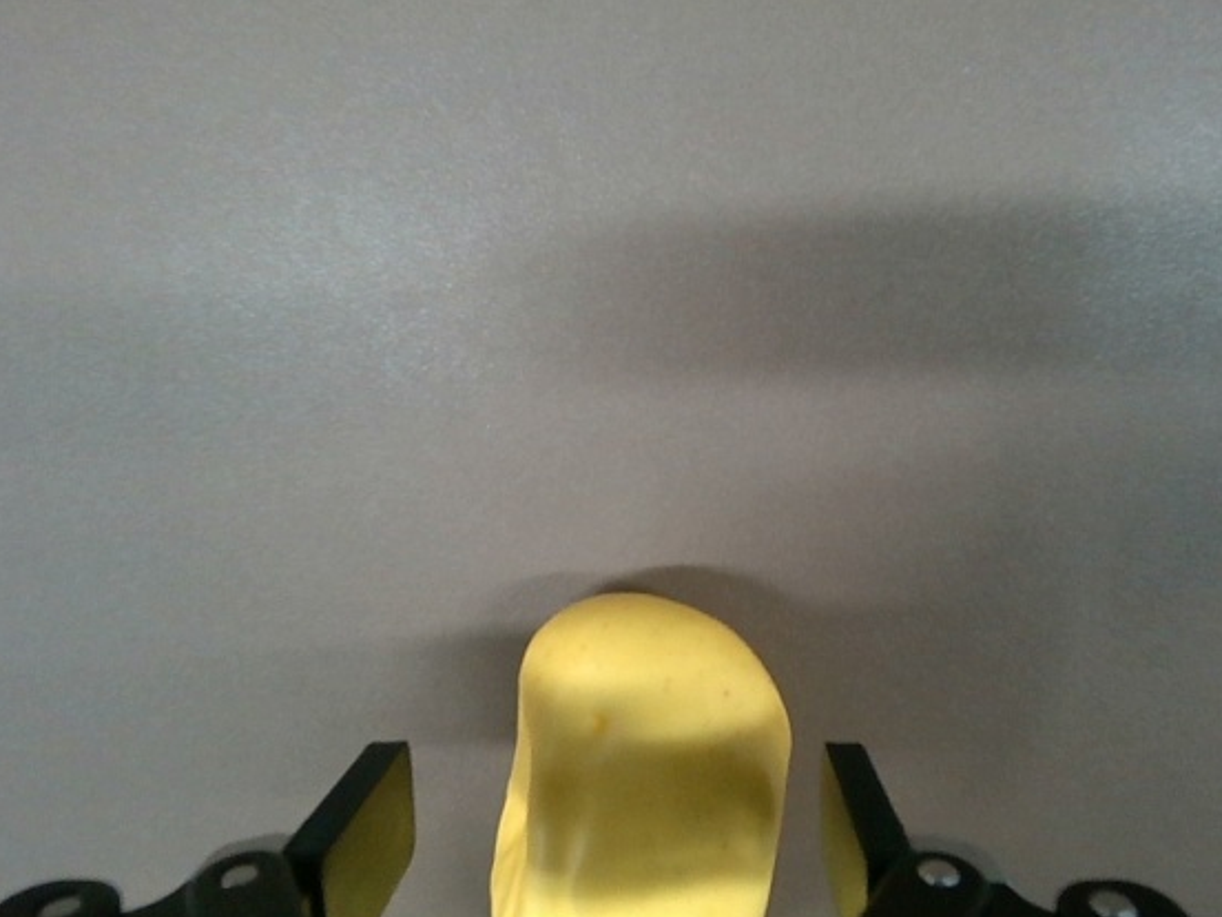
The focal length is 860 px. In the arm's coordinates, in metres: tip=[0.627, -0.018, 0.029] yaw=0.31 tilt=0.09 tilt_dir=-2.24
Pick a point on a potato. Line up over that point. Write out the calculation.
Potato: at (640, 811)
Going straight down, the gripper lands at: (617, 812)
Offset right in the picture ≈ 0.006 m
Offset up in the picture ≈ 0.004 m
Picture right, in the arm's axes = (cos(yaw), sin(yaw)) = (cos(0.31), sin(0.31)) = (0.952, 0.305)
Picture up, in the arm's axes = (-sin(yaw), cos(yaw)) = (-0.305, 0.952)
Move = offset right · picture right + offset up · picture up = 0.006 · (0.952, 0.305) + 0.004 · (-0.305, 0.952) = (0.004, 0.006) m
Target = tip + move = (0.627, -0.018) + (0.004, 0.006) = (0.631, -0.012) m
Distance to move = √(0.004² + 0.006²) = 0.007 m
Lined up to begin with (within 0.02 m)? 0.007 < 0.02, so yes
